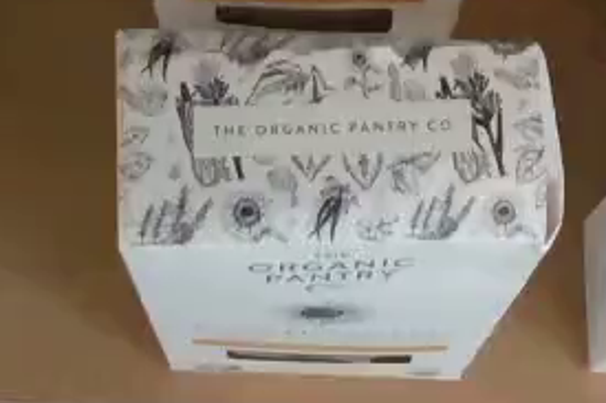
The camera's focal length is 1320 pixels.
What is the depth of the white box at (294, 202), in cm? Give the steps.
True size: about 12.3 cm
Endpoints: (119, 197), (560, 211)
Size in pixels = sqrt((560 - 119)^2 + (211 - 197)^2) = 441 px
Depth = focal length * true size / size in pixels = 1320 * 12.3 / 441 = 36.8 cm
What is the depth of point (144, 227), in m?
0.364
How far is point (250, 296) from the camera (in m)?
0.411
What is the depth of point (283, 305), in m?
0.422
